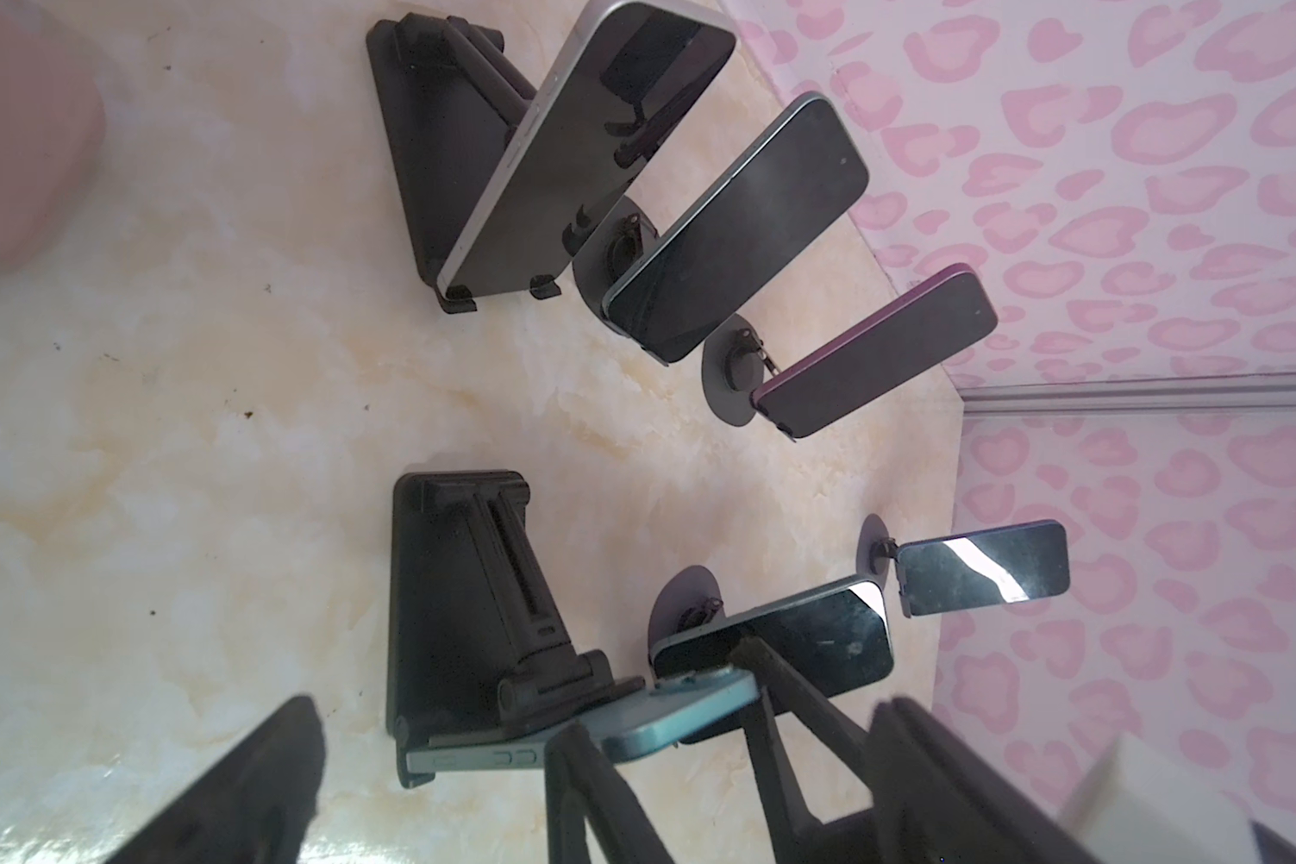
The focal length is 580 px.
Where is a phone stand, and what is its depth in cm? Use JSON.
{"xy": [475, 646], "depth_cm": 28.0}
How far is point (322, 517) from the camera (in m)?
0.25
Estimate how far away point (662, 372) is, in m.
0.40
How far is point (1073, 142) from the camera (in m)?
0.51
